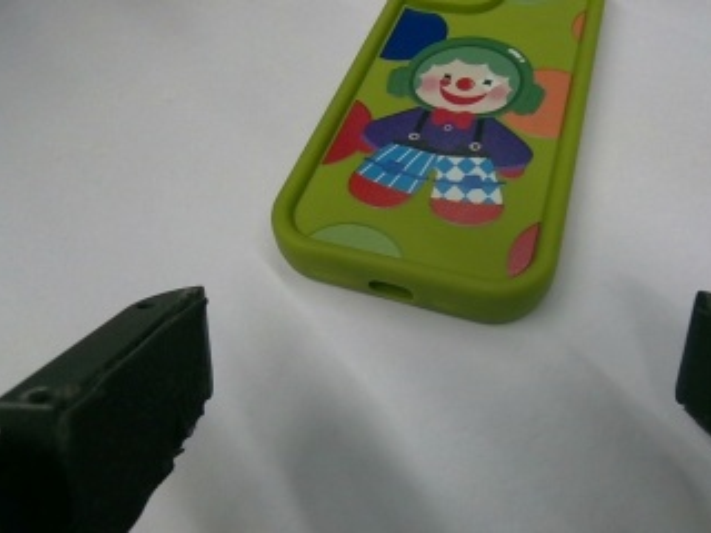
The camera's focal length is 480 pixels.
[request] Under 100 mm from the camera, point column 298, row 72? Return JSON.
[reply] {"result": false}
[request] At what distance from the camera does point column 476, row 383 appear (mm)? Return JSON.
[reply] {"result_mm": 110}
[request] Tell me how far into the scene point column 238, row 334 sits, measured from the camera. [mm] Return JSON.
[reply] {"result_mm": 129}
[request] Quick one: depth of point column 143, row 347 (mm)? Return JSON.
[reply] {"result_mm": 70}
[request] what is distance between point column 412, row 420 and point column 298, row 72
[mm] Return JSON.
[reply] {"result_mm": 134}
